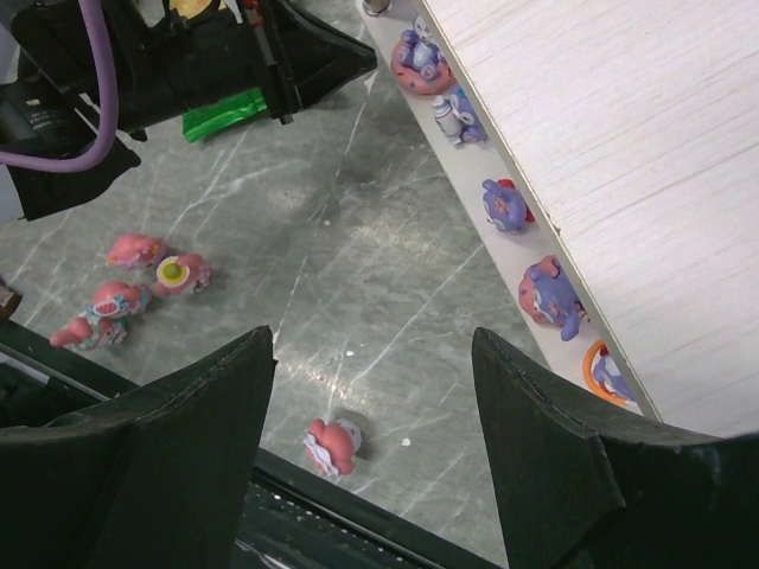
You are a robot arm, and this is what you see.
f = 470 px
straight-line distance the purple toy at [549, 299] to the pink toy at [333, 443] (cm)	23.9
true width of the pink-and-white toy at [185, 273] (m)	0.038
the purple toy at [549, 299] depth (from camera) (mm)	338
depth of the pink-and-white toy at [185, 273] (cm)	48.7
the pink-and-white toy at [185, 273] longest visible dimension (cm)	5.8
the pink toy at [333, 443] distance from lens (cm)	43.6
